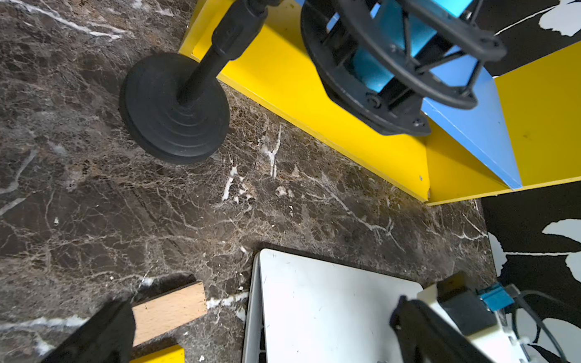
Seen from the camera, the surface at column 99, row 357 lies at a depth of 7.7 centimeters.
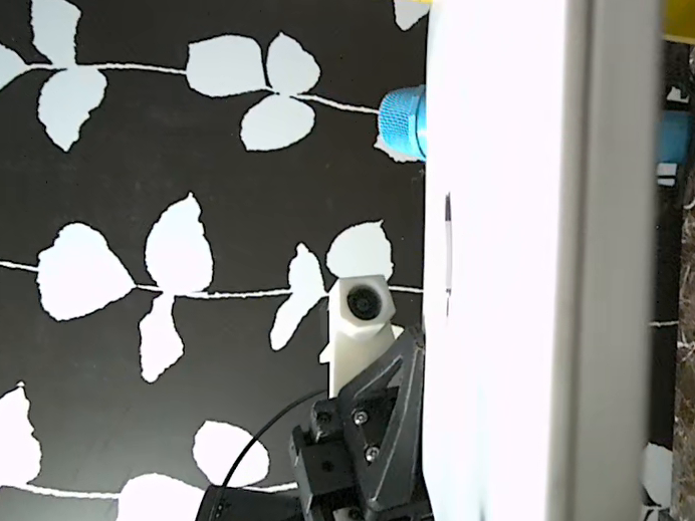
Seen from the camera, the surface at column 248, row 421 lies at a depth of 85.2 centimeters.
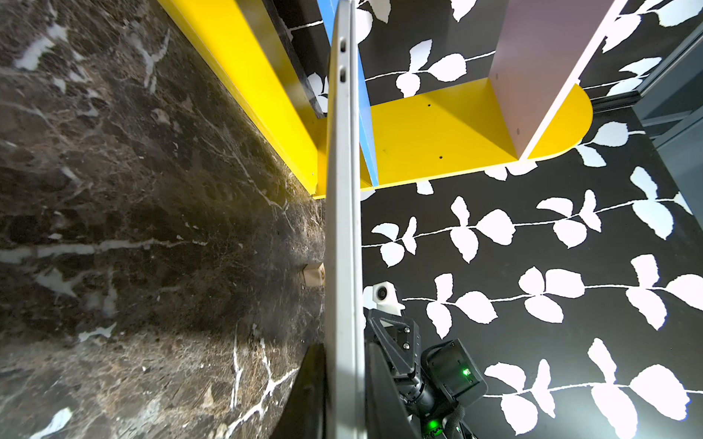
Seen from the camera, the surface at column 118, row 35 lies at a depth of 16.9 centimeters.
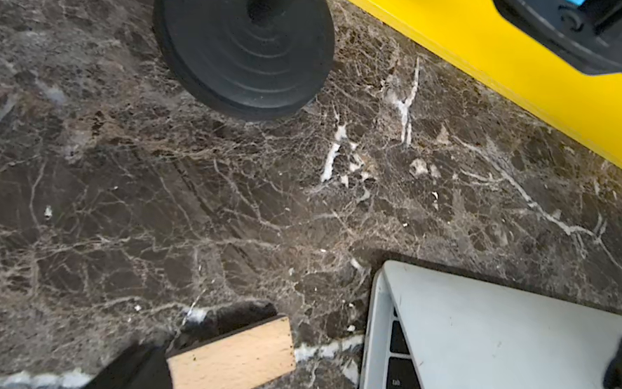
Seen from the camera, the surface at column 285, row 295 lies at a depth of 28.0 centimeters.
